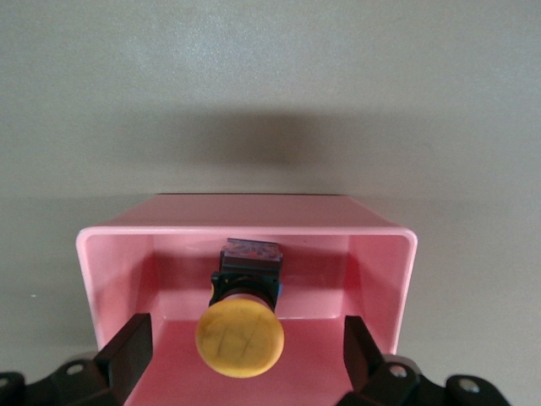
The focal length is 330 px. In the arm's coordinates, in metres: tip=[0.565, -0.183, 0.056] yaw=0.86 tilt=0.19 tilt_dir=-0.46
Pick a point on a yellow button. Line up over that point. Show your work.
Yellow button: pixel (240, 337)
Going straight down, the gripper lands at: (251, 323)
Error right in the image ~ -0.004 m
Error up in the image ~ 0.010 m (measured in the arm's xy plane; from this camera angle, the point appears below the landing spot)
Image right, in the arm's axes = (cos(yaw), sin(yaw)) = (cos(0.86), sin(0.86)) = (0.652, 0.758)
Image up, in the arm's axes = (-sin(yaw), cos(yaw)) = (-0.758, 0.652)
Move = error right * image right + error up * image up = -0.004 * (0.652, 0.758) + 0.010 * (-0.758, 0.652) = (-0.010, 0.003) m
New position = tip + move = (0.565, -0.183) + (-0.010, 0.003) = (0.555, -0.180) m
Distance to move = sqrt((-0.010)**2 + 0.003**2) = 0.010 m
Lined up before moving (within 0.02 m)? 0.010 < 0.02, so yes
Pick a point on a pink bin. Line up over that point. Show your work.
Pink bin: pixel (118, 254)
Going straight down, the gripper lands at: (251, 323)
Error right in the image ~ -0.065 m
Error up in the image ~ 0.034 m
Image right, in the arm's axes = (cos(yaw), sin(yaw)) = (cos(0.86), sin(0.86)) = (0.652, 0.758)
Image up, in the arm's axes = (-sin(yaw), cos(yaw)) = (-0.758, 0.652)
Move = error right * image right + error up * image up = -0.065 * (0.652, 0.758) + 0.034 * (-0.758, 0.652) = (-0.068, -0.027) m
New position = tip + move = (0.565, -0.183) + (-0.068, -0.027) = (0.497, -0.210) m
Distance to move = sqrt((-0.068)**2 + (-0.027)**2) = 0.073 m
Lined up before moving (within 0.02 m)? 0.073 >= 0.02, so no
